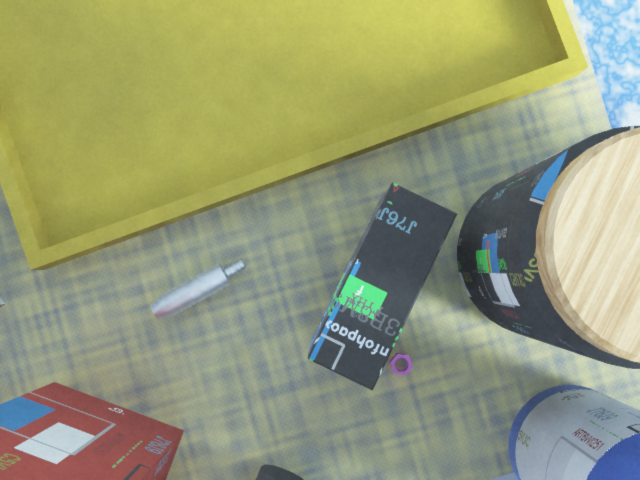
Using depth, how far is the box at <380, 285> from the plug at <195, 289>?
about 106 mm
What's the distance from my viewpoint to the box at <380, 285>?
about 317 mm
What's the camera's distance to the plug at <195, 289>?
about 382 mm
